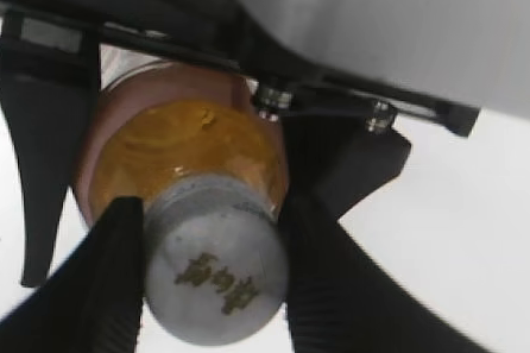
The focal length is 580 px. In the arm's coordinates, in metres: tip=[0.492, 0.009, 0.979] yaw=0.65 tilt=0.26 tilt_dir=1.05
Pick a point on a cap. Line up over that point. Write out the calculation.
Cap: pixel (215, 270)
Spot straight below the gripper: (218, 245)
Offset right in the picture ~ -0.005 m
Offset up in the picture ~ 0.004 m
Picture right, in the arm's axes = (cos(yaw), sin(yaw)) = (cos(0.65), sin(0.65)) = (0.796, 0.605)
Picture up, in the arm's axes = (-sin(yaw), cos(yaw)) = (-0.605, 0.796)
Move = offset right * picture right + offset up * picture up = -0.005 * (0.796, 0.605) + 0.004 * (-0.605, 0.796) = (-0.006, 0.000) m
Goal = tip + move = (0.492, 0.009) + (-0.006, 0.000) = (0.486, 0.009) m
Distance to move = sqrt((-0.006)**2 + 0.000**2) = 0.006 m
Lined up before the move (within 0.02 m)? 0.006 < 0.02, so yes
